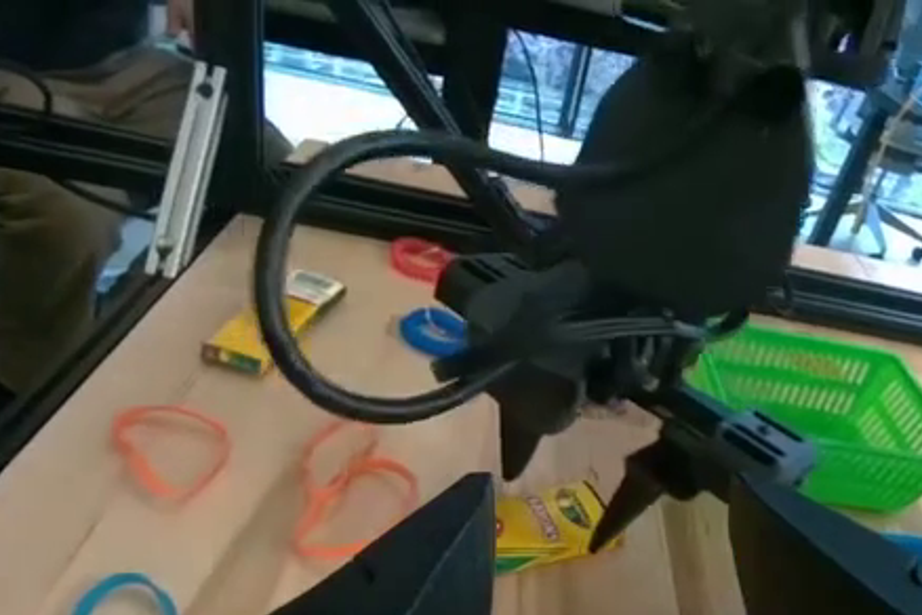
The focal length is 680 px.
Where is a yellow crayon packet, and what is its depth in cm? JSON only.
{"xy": [544, 523], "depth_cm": 33.6}
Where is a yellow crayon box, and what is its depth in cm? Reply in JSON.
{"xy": [236, 348], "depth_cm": 38.7}
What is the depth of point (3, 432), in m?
0.322
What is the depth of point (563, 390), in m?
0.226
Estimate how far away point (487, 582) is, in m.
0.093
